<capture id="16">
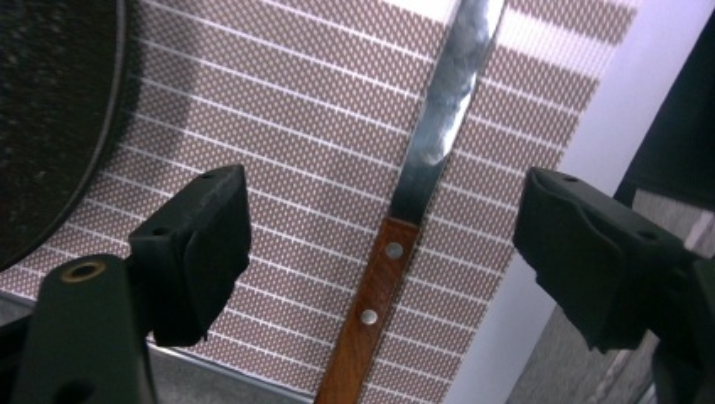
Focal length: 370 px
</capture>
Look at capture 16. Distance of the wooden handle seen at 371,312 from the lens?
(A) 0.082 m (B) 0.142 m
B
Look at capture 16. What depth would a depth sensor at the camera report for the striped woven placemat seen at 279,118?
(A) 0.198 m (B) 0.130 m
B
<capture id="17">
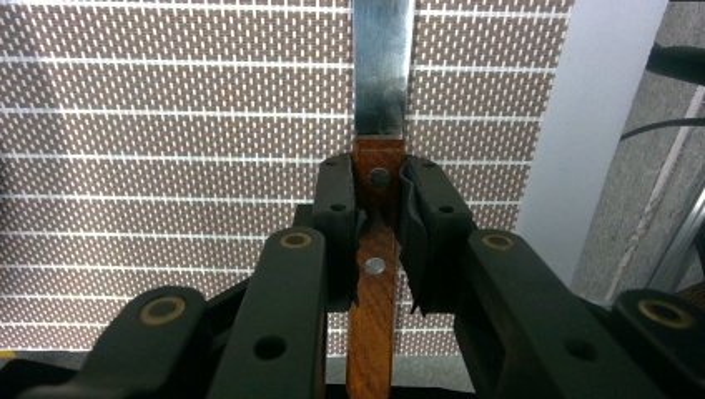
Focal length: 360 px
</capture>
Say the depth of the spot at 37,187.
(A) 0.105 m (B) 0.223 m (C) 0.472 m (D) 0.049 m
A
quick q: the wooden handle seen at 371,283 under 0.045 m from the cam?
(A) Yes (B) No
B
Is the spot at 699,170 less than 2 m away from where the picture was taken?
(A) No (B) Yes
B
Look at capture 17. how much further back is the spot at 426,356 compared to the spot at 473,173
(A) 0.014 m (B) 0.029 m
B
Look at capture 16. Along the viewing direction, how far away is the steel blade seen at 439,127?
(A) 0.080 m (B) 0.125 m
B
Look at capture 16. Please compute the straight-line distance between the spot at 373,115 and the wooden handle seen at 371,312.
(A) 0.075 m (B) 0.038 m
A
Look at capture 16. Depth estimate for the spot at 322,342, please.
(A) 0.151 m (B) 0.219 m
A
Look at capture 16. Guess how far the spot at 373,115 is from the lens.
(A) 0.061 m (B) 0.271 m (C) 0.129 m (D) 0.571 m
C
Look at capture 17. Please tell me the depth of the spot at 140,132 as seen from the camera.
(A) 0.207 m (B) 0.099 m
B
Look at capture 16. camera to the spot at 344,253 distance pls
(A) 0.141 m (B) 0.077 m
A
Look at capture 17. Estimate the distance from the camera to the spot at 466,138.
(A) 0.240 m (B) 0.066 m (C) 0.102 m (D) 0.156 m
C
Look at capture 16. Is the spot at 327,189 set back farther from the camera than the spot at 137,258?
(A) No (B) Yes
B
